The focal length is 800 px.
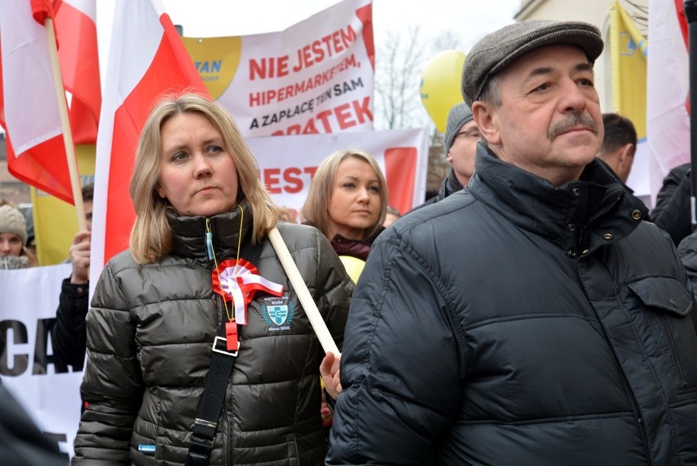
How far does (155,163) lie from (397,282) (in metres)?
1.29

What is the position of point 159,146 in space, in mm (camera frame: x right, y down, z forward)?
(-650, -298, 2744)

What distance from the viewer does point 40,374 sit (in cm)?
450

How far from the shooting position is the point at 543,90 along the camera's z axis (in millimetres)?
1885

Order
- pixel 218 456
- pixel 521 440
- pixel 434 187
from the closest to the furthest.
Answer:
1. pixel 521 440
2. pixel 218 456
3. pixel 434 187

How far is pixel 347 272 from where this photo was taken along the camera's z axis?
3.06 meters

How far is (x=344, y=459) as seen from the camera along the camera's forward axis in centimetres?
170

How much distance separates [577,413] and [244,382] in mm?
1146

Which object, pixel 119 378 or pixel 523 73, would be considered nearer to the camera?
pixel 523 73

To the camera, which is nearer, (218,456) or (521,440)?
(521,440)

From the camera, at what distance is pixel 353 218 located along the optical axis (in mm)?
3850

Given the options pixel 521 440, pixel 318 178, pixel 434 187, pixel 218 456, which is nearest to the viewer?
pixel 521 440

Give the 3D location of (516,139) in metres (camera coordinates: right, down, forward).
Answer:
(0.40, -0.22, 1.90)

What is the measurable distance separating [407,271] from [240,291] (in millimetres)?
912

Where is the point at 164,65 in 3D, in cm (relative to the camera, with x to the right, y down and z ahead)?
(-91, -82, 394)

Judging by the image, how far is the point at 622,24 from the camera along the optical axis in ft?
20.7

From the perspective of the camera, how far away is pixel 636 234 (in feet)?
6.45

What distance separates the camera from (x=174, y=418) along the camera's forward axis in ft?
8.01

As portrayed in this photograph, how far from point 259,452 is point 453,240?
1.04 meters

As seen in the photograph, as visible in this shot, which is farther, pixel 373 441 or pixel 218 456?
pixel 218 456

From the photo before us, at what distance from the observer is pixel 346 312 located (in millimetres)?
2654

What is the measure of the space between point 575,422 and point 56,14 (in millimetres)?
4031

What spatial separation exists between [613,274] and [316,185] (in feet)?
7.52
